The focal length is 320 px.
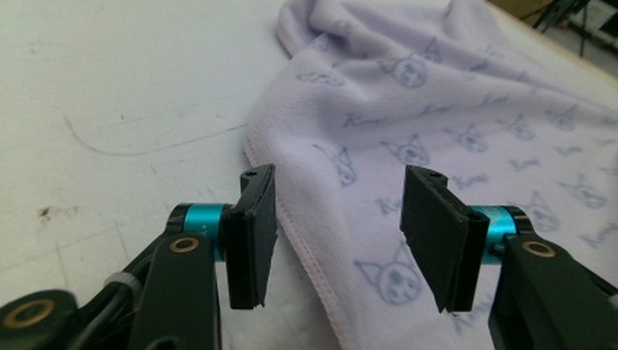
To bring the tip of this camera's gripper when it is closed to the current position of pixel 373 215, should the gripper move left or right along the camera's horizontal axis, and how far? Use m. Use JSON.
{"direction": "right", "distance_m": 0.021}

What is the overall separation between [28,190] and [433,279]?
0.505 ft

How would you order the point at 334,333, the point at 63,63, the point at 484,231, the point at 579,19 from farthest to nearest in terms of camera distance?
the point at 579,19
the point at 63,63
the point at 334,333
the point at 484,231

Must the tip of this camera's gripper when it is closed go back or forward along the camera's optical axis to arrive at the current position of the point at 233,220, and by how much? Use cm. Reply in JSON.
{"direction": "back", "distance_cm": 4.1}

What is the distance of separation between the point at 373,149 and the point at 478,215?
0.114 meters

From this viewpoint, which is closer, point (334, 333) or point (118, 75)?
point (334, 333)

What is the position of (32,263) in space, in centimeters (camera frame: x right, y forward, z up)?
(-9.7, 11.1, -3.1)

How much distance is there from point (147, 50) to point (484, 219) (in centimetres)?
21.1

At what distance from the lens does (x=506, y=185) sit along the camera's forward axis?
194mm

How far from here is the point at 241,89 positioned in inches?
7.72

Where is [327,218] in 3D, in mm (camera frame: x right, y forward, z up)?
(7, 126, -17)

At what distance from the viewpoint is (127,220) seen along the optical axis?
0.420ft

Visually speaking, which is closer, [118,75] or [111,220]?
[111,220]

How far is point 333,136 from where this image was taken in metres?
0.178

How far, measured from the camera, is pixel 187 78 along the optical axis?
0.191 m

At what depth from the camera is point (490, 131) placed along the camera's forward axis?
22.1 cm

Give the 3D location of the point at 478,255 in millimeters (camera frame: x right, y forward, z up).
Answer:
(39, 73, -19)

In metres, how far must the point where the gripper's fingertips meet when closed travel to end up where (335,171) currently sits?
0.051

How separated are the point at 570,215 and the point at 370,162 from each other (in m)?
0.128

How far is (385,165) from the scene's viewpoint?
0.179m

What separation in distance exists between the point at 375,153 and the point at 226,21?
0.524 feet

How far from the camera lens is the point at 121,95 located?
0.170 metres

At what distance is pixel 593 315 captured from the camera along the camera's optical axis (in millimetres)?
52

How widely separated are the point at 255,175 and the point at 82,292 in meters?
0.076

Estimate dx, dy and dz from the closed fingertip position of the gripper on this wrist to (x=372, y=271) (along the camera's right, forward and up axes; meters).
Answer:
(0.014, 0.007, -0.030)

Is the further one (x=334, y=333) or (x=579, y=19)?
(x=579, y=19)

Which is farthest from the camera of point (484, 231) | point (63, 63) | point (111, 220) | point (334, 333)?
point (63, 63)
